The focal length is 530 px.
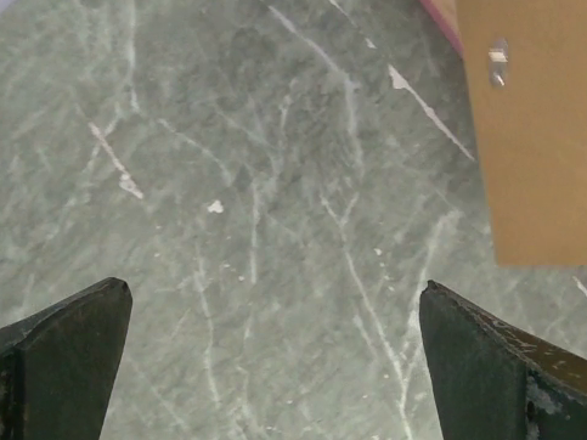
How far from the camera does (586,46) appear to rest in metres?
0.238

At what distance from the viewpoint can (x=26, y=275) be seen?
454mm

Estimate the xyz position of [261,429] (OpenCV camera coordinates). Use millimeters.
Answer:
(-25, 167, 413)

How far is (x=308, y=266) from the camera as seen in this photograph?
417 millimetres

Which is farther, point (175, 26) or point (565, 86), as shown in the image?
point (175, 26)

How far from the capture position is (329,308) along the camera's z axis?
41.2cm

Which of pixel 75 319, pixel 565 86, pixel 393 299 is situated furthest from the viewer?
pixel 393 299

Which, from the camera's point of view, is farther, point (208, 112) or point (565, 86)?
point (208, 112)

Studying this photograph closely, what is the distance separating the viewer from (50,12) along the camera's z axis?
0.469m

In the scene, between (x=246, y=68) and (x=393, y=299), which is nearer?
(x=393, y=299)

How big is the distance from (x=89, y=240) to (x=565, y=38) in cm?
37.7

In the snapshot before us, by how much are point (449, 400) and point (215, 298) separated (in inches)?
12.73

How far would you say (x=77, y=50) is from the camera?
0.462m

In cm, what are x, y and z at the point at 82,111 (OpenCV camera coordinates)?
(-18.4, -9.5, 45.7)

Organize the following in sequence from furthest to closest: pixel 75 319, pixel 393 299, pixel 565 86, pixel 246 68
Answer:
pixel 246 68
pixel 393 299
pixel 565 86
pixel 75 319

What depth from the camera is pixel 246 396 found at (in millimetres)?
417

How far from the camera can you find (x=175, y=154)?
441 mm

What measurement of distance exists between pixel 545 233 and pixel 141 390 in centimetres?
32.9

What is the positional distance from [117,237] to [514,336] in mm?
392

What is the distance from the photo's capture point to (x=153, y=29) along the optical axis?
45.2 cm

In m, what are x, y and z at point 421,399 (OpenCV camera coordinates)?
(0.097, 0.136, 0.396)

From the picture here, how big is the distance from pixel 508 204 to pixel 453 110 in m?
0.149

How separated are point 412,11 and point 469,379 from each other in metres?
0.376
